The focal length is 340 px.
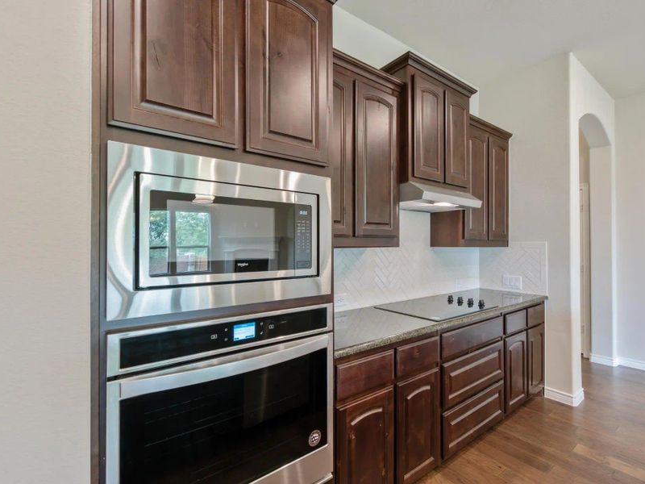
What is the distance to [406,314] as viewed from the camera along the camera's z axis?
2.29 m

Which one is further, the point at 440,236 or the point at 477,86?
the point at 477,86

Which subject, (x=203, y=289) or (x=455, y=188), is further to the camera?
(x=455, y=188)

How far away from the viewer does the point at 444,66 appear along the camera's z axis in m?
3.23

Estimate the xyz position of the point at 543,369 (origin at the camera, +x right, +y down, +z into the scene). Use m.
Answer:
(2.05, 1.18, 3.07)

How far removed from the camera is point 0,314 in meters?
0.73

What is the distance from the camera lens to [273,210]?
4.15 ft

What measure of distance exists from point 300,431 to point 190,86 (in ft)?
4.35

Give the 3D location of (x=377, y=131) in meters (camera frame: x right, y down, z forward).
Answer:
(0.35, -0.70, 2.11)

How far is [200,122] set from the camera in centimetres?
112

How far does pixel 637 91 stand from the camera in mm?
3640

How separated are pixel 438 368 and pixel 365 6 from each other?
8.24 feet

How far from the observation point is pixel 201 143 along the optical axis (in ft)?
3.71

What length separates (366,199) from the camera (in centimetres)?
204

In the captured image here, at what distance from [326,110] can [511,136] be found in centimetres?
263

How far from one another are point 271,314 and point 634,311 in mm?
4530

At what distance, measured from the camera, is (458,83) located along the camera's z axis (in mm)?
2519

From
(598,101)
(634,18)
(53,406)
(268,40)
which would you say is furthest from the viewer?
(598,101)

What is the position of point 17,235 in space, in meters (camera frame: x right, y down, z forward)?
(-0.65, -0.02, 0.75)

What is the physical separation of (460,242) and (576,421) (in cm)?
168

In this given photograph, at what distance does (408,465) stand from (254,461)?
1.06 m

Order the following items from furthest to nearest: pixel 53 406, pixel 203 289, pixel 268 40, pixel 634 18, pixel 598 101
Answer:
1. pixel 598 101
2. pixel 634 18
3. pixel 268 40
4. pixel 203 289
5. pixel 53 406

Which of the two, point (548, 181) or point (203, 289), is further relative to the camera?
point (548, 181)
